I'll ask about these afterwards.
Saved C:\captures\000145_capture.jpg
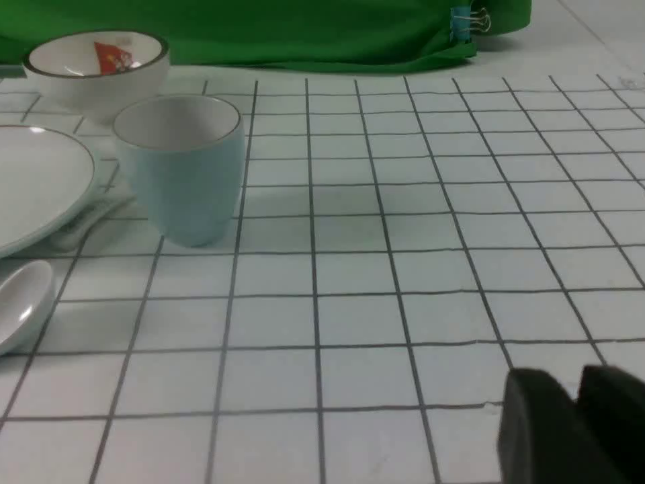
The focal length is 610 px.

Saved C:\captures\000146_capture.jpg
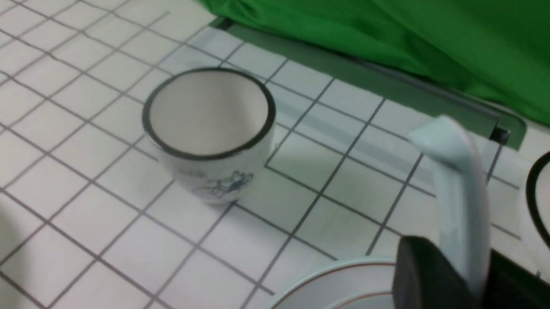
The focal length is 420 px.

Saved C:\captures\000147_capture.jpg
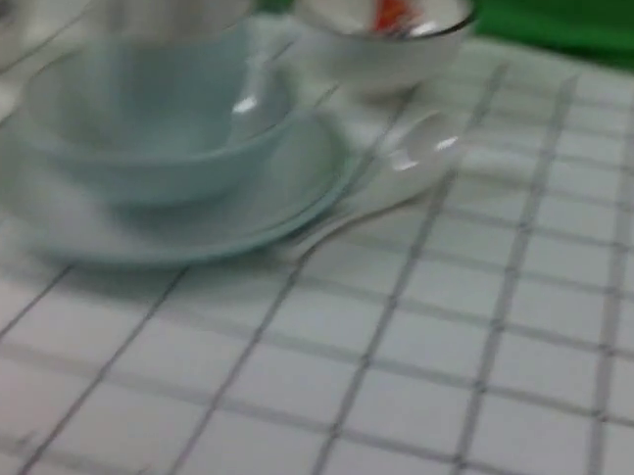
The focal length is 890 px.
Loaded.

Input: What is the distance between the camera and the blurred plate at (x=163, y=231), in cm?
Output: Seen from the camera, the blurred plate at (x=163, y=231) lies at a depth of 41.0cm.
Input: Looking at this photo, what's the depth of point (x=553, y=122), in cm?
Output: The depth of point (x=553, y=122) is 53.4cm.
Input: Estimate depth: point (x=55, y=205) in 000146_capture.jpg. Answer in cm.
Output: Along the camera's viewing axis, point (x=55, y=205) in 000146_capture.jpg is 29.6cm out.
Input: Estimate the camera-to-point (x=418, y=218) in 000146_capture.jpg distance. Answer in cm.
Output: The depth of point (x=418, y=218) in 000146_capture.jpg is 28.3cm.
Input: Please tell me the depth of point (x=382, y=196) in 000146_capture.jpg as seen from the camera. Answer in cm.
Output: In camera coordinates, point (x=382, y=196) in 000146_capture.jpg has a depth of 29.4cm.
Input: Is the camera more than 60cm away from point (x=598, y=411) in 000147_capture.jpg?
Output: nope
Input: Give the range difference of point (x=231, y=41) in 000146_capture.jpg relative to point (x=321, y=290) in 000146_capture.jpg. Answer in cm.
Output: Measured from the camera, point (x=231, y=41) in 000146_capture.jpg sits behind point (x=321, y=290) in 000146_capture.jpg by 15.9cm.
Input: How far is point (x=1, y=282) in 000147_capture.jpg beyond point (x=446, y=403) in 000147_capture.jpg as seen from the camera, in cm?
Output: The depth gap between point (x=446, y=403) in 000147_capture.jpg and the farther point (x=1, y=282) in 000147_capture.jpg is 5.7cm.
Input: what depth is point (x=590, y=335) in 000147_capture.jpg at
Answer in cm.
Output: The camera sees point (x=590, y=335) in 000147_capture.jpg at a depth of 37.6cm.
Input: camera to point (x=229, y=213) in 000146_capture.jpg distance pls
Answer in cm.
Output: Point (x=229, y=213) in 000146_capture.jpg appears at a camera distance of 28.8cm.
